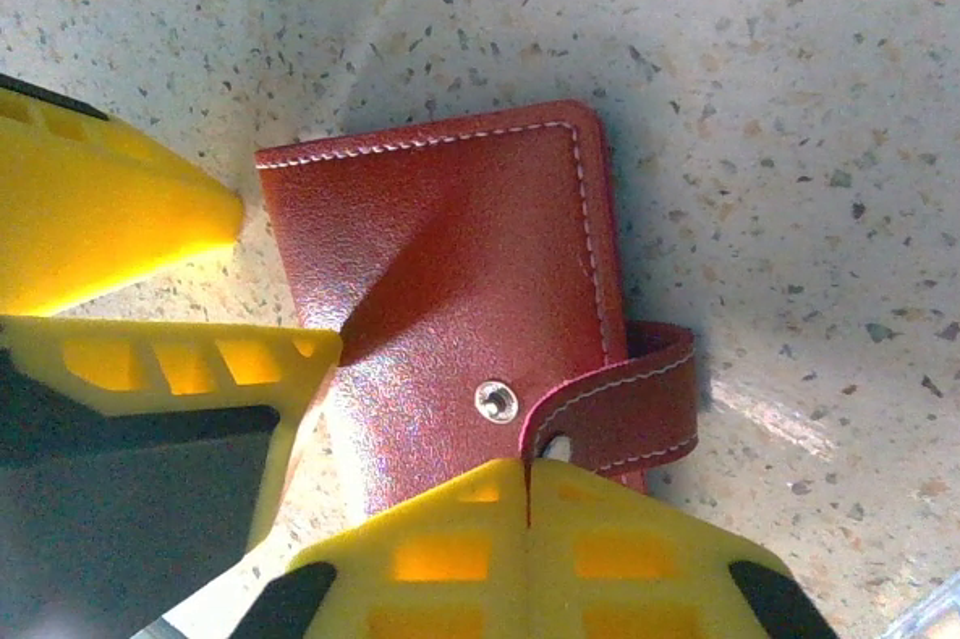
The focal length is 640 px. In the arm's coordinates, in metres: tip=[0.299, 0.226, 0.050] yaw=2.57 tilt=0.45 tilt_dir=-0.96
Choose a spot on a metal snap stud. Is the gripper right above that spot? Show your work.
Metal snap stud: at (494, 400)
Spot straight below the gripper: (558, 450)
Gap right in the image ≈ -0.017 m
Gap up in the image ≈ -0.001 m
Image right, in the arm's axes = (cos(yaw), sin(yaw)) = (cos(2.57), sin(2.57)) = (-0.841, 0.541)
Image up, in the arm's axes = (-sin(yaw), cos(yaw)) = (-0.541, -0.841)
Move = gap right × image right + gap up × image up = -0.017 × (-0.841, 0.541) + (-0.001) × (-0.541, -0.841) = (0.015, -0.008) m
New position = tip + move = (0.299, 0.226) + (0.015, -0.008) = (0.314, 0.218) m
Distance to move = √(0.015² + (-0.008)²) = 0.017 m
Lined up (within 0.02 m)? 0.017 < 0.02, so yes
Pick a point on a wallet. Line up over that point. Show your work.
Wallet: at (450, 243)
Spot straight below the gripper: (558, 450)
Gap right in the image ≈ -0.025 m
Gap up in the image ≈ 0.029 m
Image right, in the arm's axes = (cos(yaw), sin(yaw)) = (cos(2.57), sin(2.57)) = (-0.841, 0.541)
Image up, in the arm's axes = (-sin(yaw), cos(yaw)) = (-0.541, -0.841)
Move = gap right × image right + gap up × image up = -0.025 × (-0.841, 0.541) + 0.029 × (-0.541, -0.841) = (0.005, -0.038) m
New position = tip + move = (0.299, 0.226) + (0.005, -0.038) = (0.304, 0.188) m
Distance to move = √(0.005² + (-0.038)²) = 0.038 m
Lined up before the move (within 0.02 m)? 0.038 ≥ 0.02, so no
